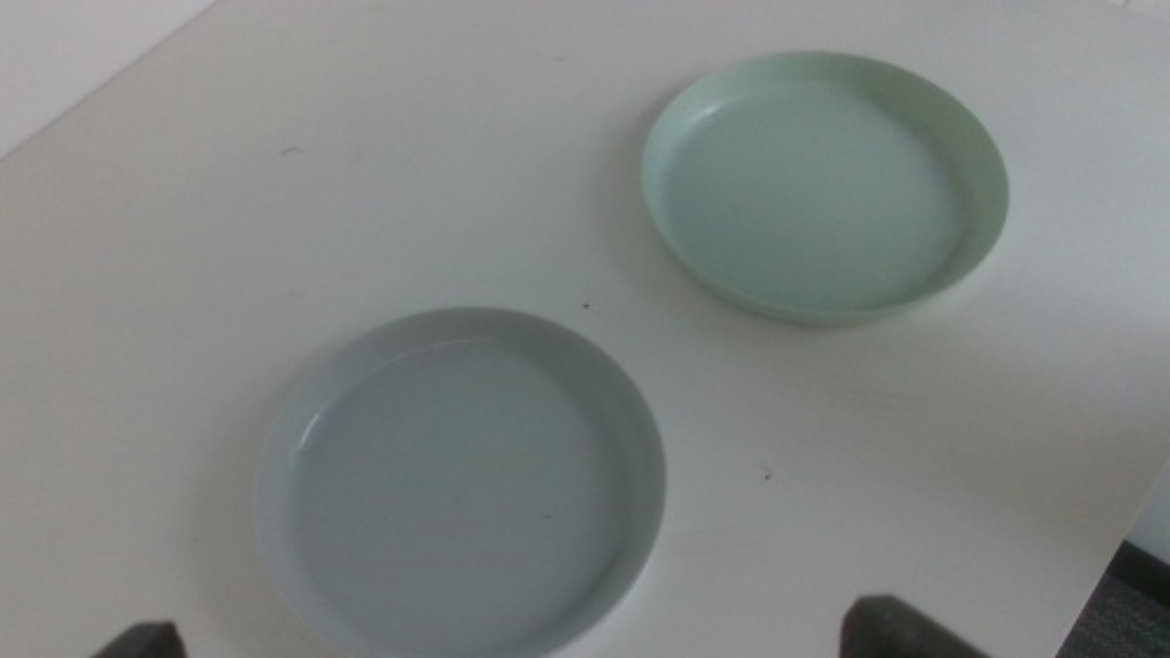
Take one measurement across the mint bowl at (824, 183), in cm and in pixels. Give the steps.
Actual span ≈ 19.0 cm
Edge pixels: (642, 189), (1007, 189)
Span in the image = 1007 - 642 = 365 px
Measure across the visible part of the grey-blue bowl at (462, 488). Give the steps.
Actual span ≈ 18.5 cm
Edge pixels: (258, 492), (663, 492)
Span in the image = 663 - 258 = 405 px
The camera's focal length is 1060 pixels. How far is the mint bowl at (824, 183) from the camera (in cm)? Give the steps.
Depth = focal length · actual span / span in the image = 1060 · 19.0 / 365 = 55.2 cm
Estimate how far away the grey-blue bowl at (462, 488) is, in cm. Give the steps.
Depth = focal length · actual span / span in the image = 1060 · 18.5 / 405 = 48.4 cm
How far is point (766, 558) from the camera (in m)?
0.469
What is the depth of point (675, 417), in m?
0.517
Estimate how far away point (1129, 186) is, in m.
0.570
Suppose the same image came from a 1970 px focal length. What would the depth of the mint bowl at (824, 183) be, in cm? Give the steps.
Depth = focal length · actual span / span in the image = 1970 · 19.0 / 365 = 102.5 cm
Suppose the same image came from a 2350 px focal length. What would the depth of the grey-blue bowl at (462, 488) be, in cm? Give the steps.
Depth = focal length · actual span / span in the image = 2350 · 18.5 / 405 = 107.3 cm
